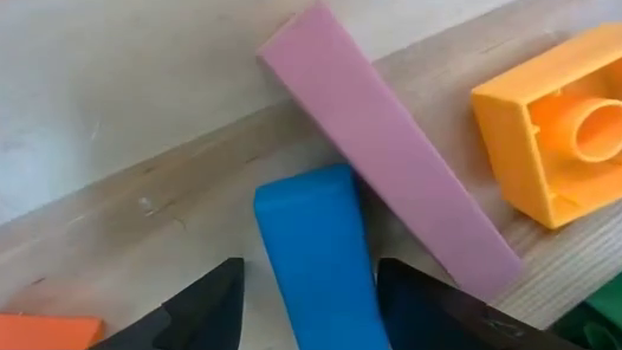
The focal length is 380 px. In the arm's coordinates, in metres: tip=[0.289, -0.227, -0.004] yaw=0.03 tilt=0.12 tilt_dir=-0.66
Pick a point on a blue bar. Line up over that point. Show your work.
Blue bar: at (324, 286)
Going straight down, the gripper lands at: (313, 272)
Error right in the image ~ 0.001 m
Error up in the image ~ 0.004 m
Image right, in the arm's axes = (cos(yaw), sin(yaw)) = (cos(0.03), sin(0.03)) = (1.000, 0.030)
Image up, in the arm's axes = (-sin(yaw), cos(yaw)) = (-0.030, 1.000)
Move = error right * image right + error up * image up = 0.001 * (1.000, 0.030) + 0.004 * (-0.030, 1.000) = (0.001, 0.004) m
Goal = tip + move = (0.289, -0.227) + (0.001, 0.004) = (0.290, -0.223) m
Distance to move = sqrt(0.001**2 + 0.004**2) = 0.004 m
Lined up already (within 0.02 m)? 0.004 < 0.02, so yes
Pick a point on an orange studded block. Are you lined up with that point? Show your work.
Orange studded block: at (570, 102)
Going straight down, the gripper lands at: (313, 272)
Error right in the image ~ 0.050 m
Error up in the image ~ 0.050 m
Image right, in the arm's axes = (cos(yaw), sin(yaw)) = (cos(0.03), sin(0.03)) = (1.000, 0.030)
Image up, in the arm's axes = (-sin(yaw), cos(yaw)) = (-0.030, 1.000)
Move = error right * image right + error up * image up = 0.050 * (1.000, 0.030) + 0.050 * (-0.030, 1.000) = (0.049, 0.052) m
Goal = tip + move = (0.289, -0.227) + (0.049, 0.052) = (0.338, -0.175) m
Distance to move = sqrt(0.049**2 + 0.052**2) = 0.071 m
Lined up (within 0.02 m)? 0.071 >= 0.02, so no
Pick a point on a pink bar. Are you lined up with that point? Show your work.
Pink bar: at (387, 167)
Going straight down, the gripper lands at: (313, 272)
Error right in the image ~ 0.013 m
Error up in the image ~ 0.036 m
Image right, in the arm's axes = (cos(yaw), sin(yaw)) = (cos(0.03), sin(0.03)) = (1.000, 0.030)
Image up, in the arm's axes = (-sin(yaw), cos(yaw)) = (-0.030, 1.000)
Move = error right * image right + error up * image up = 0.013 * (1.000, 0.030) + 0.036 * (-0.030, 1.000) = (0.012, 0.036) m
Goal = tip + move = (0.289, -0.227) + (0.012, 0.036) = (0.301, -0.191) m
Distance to move = sqrt(0.012**2 + 0.036**2) = 0.038 m
Lined up (within 0.02 m)? 0.038 >= 0.02, so no
